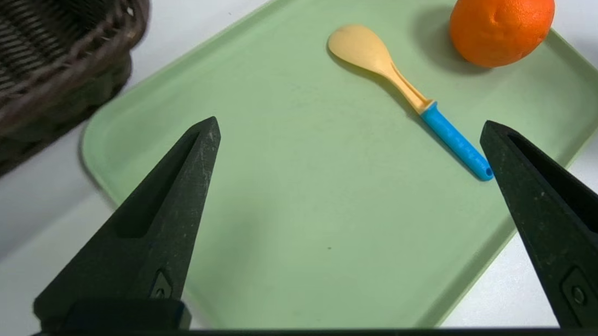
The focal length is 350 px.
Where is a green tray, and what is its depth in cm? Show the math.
Location: (153, 106)
Endpoints: (263, 5), (463, 295)
Span in pixels = √((463 − 263)² + (295 − 5)²) = 352 px
Actual span ≈ 27.6 cm
Depth = focal length × actual span ÷ span in pixels = 350 × 27.6 ÷ 352 = 27.4 cm
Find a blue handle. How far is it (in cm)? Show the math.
Location: (455, 140)
Endpoints: (427, 108), (489, 179)
Span in pixels = √((489 − 427)² + (179 − 108)²) = 94 px
Actual span ≈ 7.5 cm
Depth = focal length × actual span ÷ span in pixels = 350 × 7.5 ÷ 94 = 27.9 cm
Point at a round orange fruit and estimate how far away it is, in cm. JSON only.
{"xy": [501, 15], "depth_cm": 26.0}
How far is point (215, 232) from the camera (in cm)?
24.5
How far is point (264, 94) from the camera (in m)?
0.282
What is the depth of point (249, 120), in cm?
27.4
